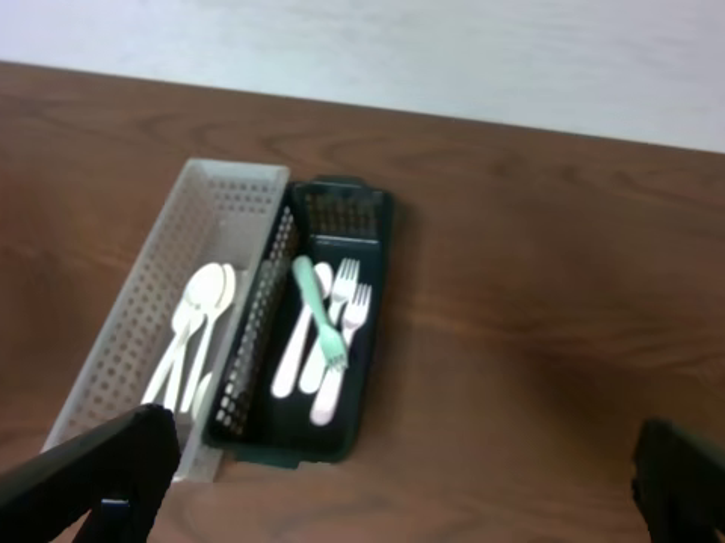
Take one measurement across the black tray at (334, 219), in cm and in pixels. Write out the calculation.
Physical size ≈ 29.6 cm
Opposite edges: (269, 464), (362, 183)
Size in the image = √((362 − 269)² + (464 − 183)²) = 296 px
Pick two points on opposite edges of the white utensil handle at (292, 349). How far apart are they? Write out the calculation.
Physical size ≈ 10.2 cm
Opposite edges: (279, 398), (305, 306)
Size in the image = √((305 − 279)² + (398 − 306)²) = 96 px
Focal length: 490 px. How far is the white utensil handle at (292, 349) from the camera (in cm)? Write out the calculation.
Distance = focal length × physical size / size in the image = 490 × 10.2 / 96 = 52.1 cm
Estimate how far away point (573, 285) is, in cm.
57.4
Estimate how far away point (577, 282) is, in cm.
57.7
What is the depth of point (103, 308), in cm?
56.6
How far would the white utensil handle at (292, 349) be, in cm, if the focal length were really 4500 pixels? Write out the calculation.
Distance = focal length × physical size / size in the image = 4500 × 10.2 / 96 = 478.1 cm
